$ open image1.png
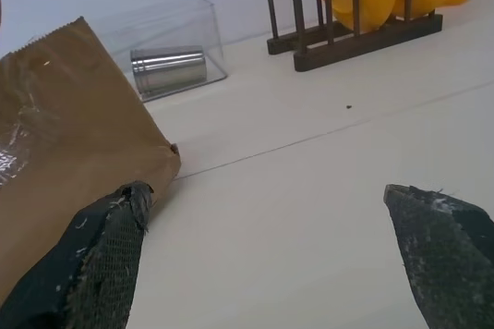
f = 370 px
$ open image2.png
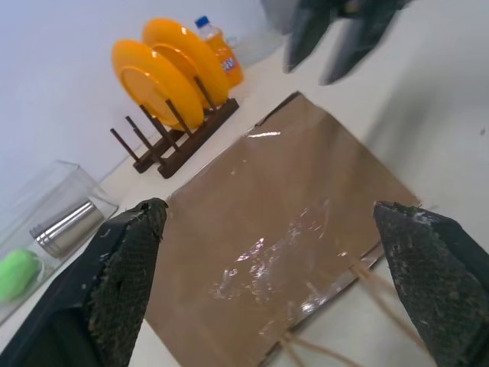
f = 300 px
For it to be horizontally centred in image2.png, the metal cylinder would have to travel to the right.
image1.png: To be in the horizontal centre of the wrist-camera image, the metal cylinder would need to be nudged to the right.
